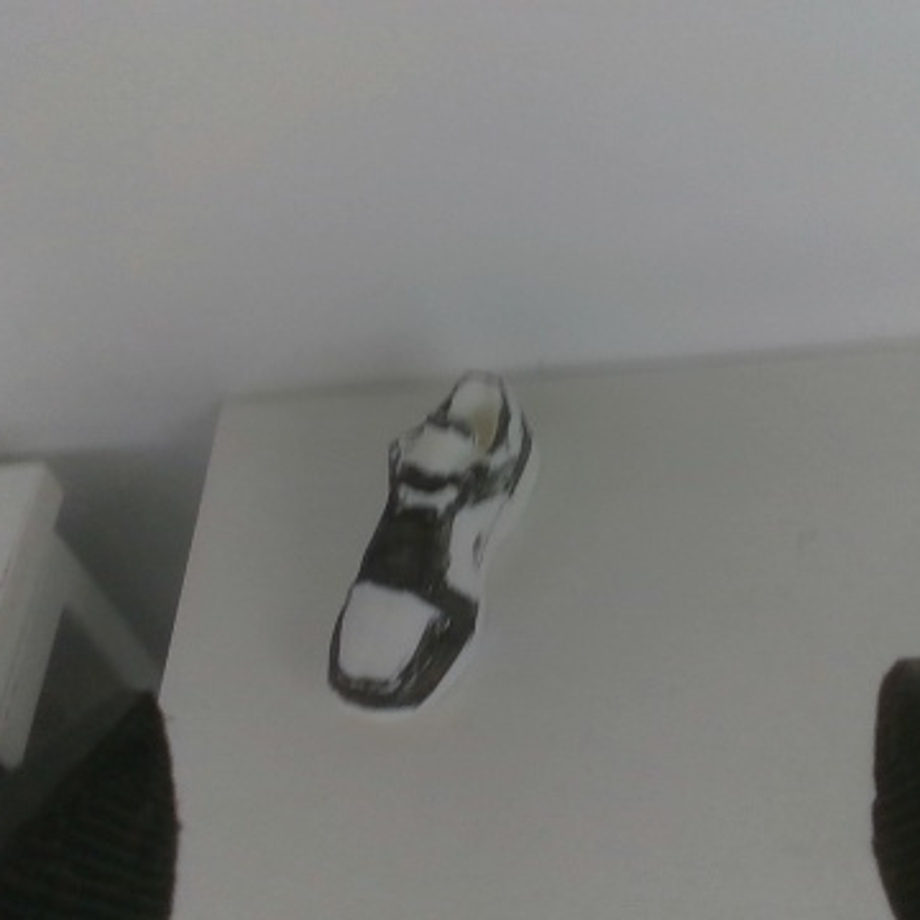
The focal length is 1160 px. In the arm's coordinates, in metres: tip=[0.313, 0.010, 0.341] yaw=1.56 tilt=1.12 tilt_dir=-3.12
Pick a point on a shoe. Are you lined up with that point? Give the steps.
Shoe: at (430, 576)
Where the gripper would land, going straight down: below the picture
Offset right in the picture ≈ -0.056 m
Offset up in the picture ≈ 0.234 m
Picture right, in the arm's axes = (cos(yaw), sin(yaw)) = (cos(1.56), sin(1.56)) = (0.011, 1.000)
Picture up, in the arm's axes = (-sin(yaw), cos(yaw)) = (-1.000, 0.011)
Move = offset right × picture right + offset up × picture up = -0.056 × (0.011, 1.000) + 0.234 × (-1.000, 0.011) = (-0.235, -0.053) m
Goal = tip + move = (0.313, 0.010) + (-0.235, -0.053) = (0.078, -0.043) m
Length of the move = √((-0.235)² + (-0.053)²) = 0.241 m
Lined up (within 0.02 m)? 0.241 ≥ 0.02, so no
